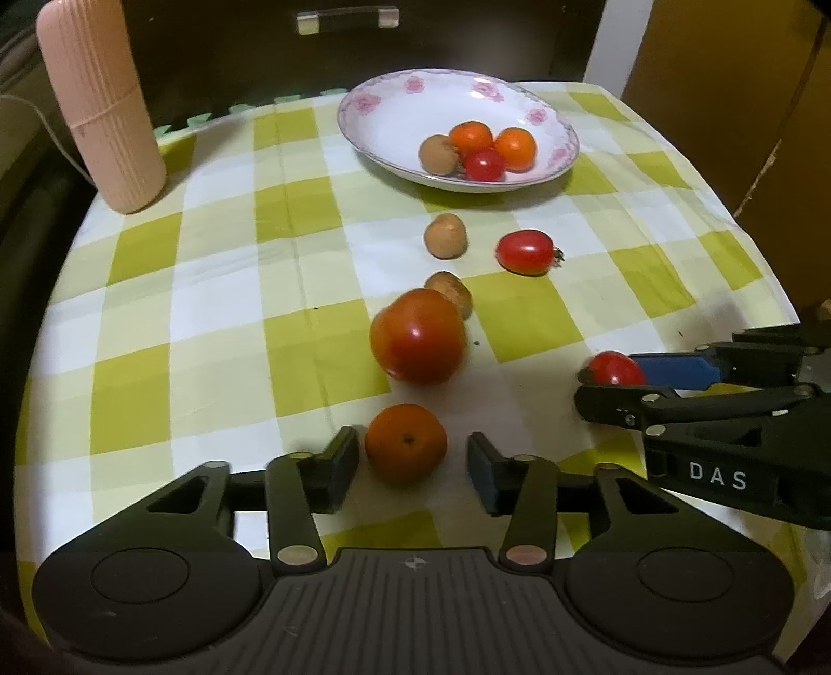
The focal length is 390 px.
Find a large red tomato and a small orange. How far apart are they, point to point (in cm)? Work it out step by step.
Large red tomato: pixel (416, 338), depth ≈ 15.7 cm
Small orange: pixel (405, 441), depth ≈ 14.1 cm
Difference across the image ≈ 3.9 cm
Depth difference = 15.7 - 14.1 = 1.6 cm
Straight-line distance = √(difference across the image² + depth difference²) = √(3.9² + 1.6²) = 4.2 cm
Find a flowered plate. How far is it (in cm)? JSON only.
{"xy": [393, 111], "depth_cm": 28.1}
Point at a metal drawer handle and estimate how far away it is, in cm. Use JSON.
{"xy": [353, 19], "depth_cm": 24.4}
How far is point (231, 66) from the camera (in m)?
0.261
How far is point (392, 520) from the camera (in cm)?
15.3
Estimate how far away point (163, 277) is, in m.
0.201
